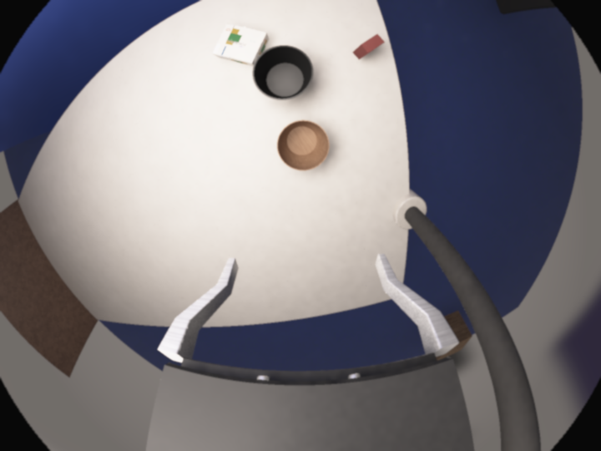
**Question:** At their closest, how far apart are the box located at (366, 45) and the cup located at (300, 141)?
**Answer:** 16.1 cm

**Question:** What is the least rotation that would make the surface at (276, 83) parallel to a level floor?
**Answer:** 0°

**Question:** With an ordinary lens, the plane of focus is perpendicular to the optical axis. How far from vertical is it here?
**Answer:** 59°

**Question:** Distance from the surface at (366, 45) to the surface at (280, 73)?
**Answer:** 16.4 cm

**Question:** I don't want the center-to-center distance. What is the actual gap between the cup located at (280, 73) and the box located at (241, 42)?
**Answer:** 2.0 cm

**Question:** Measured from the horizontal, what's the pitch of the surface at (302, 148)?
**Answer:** 0°

